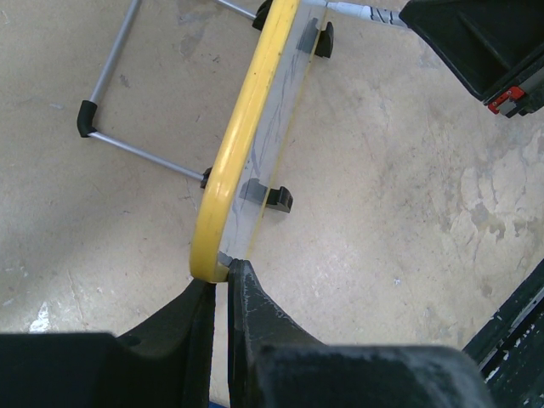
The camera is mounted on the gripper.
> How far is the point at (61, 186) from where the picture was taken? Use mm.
252 millimetres.
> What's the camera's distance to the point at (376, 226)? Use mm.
340 millimetres.
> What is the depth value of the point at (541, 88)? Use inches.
8.4 inches.
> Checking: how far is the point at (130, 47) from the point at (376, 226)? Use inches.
10.2 inches.
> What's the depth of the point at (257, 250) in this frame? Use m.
0.298 metres.
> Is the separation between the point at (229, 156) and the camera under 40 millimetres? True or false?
False.
